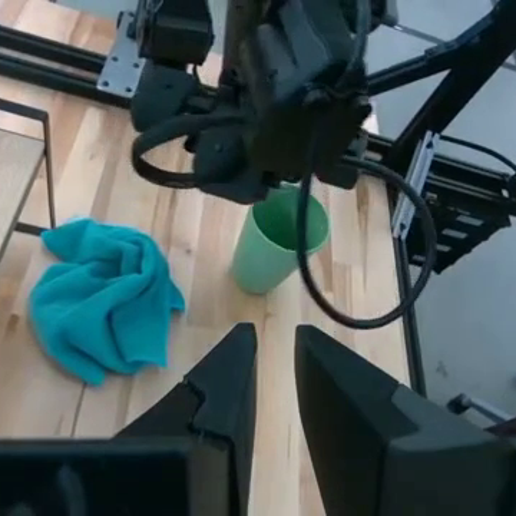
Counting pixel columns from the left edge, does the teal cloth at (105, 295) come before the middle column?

yes

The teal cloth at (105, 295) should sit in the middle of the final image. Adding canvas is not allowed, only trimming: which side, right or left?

right

